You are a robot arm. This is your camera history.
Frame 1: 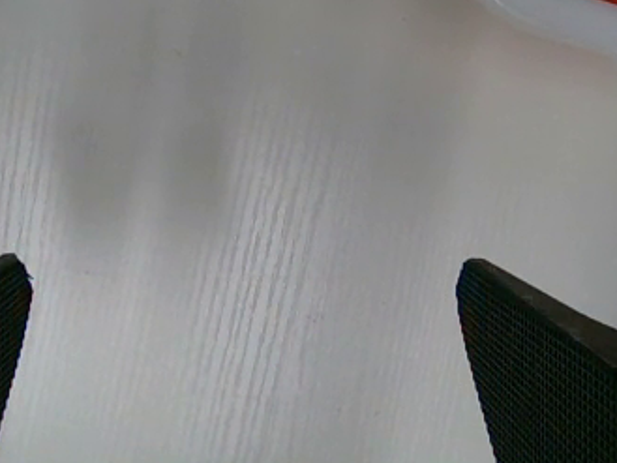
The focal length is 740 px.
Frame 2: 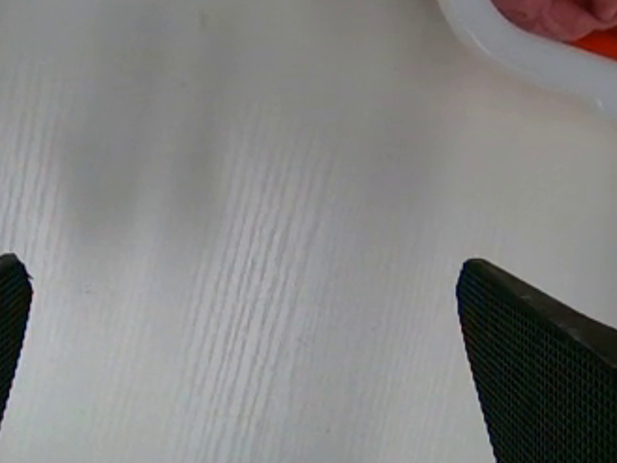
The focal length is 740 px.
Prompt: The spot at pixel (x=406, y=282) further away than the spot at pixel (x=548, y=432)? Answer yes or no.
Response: yes

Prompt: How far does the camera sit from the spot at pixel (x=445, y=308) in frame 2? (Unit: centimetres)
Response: about 33.8 centimeters

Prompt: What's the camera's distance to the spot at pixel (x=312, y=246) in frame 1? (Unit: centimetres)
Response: about 30.7 centimeters

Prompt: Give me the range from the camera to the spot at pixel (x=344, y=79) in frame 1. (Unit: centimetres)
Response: about 29.6 centimeters

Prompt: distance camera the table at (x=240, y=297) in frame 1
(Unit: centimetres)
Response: about 30.3 centimeters

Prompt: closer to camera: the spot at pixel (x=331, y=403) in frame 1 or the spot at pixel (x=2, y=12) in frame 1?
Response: the spot at pixel (x=2, y=12) in frame 1

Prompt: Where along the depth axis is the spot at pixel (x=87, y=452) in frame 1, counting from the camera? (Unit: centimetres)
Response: about 30.0 centimeters

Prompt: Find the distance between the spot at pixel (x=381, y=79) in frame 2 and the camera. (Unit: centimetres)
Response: about 31.3 centimeters

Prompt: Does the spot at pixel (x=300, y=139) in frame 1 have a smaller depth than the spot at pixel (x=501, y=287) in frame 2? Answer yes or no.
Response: no

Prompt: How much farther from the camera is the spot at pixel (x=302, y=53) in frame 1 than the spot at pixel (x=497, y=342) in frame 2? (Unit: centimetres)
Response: 15.7 centimeters

